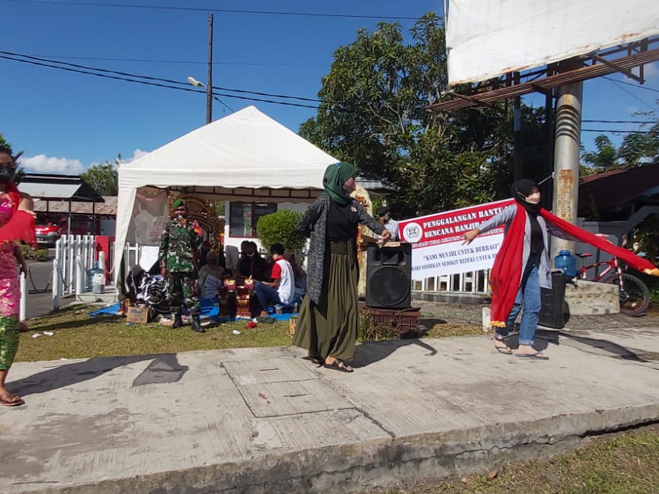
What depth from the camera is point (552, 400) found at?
400 centimetres

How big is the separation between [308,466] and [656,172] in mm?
14400

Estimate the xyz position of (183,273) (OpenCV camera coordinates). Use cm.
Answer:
(-179, 33, 739)

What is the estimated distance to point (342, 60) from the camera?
13868mm

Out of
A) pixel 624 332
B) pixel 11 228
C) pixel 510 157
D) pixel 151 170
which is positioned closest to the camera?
pixel 11 228

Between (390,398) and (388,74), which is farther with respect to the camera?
(388,74)

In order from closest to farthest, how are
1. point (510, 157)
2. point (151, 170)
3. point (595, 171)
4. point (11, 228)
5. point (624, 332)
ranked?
point (11, 228)
point (624, 332)
point (151, 170)
point (510, 157)
point (595, 171)

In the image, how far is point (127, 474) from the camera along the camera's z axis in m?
2.74

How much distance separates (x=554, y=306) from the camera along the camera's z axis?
6.79m

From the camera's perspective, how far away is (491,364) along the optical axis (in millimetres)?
5119

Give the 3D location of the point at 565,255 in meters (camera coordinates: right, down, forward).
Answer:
(3.15, 0.12, 8.06)

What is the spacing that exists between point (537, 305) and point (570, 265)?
127 inches

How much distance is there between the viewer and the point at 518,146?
11.4 m

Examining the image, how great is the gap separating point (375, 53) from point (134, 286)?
8078 millimetres

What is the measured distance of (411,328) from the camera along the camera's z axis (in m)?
6.38

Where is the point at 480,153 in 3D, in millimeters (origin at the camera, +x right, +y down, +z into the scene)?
(3224, -1993, 12901)

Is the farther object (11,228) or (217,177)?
(217,177)

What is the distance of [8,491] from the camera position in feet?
8.44

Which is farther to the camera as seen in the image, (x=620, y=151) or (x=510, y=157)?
(x=620, y=151)

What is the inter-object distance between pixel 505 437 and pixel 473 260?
459cm

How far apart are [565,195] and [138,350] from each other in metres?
6.24

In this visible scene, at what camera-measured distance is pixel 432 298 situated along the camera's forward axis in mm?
9714

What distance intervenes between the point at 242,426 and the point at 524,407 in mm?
1798
